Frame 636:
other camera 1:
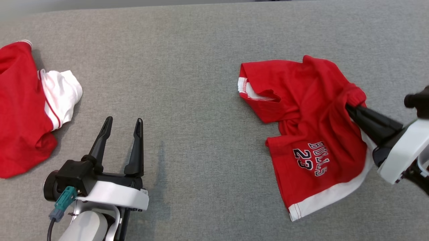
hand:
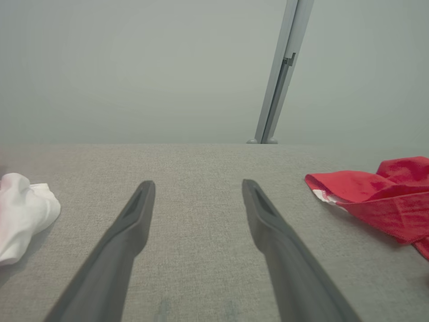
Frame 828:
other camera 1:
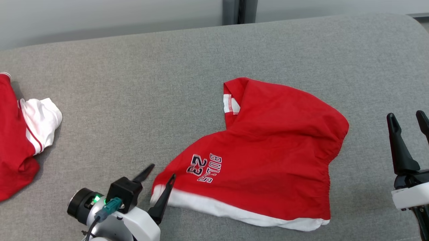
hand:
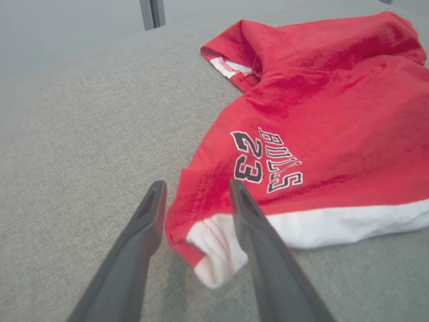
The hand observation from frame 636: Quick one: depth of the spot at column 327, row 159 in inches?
15.6
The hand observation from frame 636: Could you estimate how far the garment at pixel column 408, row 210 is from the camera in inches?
8.4
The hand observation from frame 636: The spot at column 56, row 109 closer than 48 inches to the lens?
yes
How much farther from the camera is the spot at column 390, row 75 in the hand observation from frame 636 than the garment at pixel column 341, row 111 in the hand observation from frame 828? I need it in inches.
20.1
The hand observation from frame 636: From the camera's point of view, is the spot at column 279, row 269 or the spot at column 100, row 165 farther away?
spot at column 100, row 165
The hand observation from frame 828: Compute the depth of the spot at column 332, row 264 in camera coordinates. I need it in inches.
6.0
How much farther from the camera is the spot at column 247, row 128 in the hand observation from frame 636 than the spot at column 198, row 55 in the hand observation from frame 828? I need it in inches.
17.1
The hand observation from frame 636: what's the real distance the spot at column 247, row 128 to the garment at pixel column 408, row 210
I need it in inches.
20.7
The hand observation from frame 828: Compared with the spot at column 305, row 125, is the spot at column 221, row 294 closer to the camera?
yes
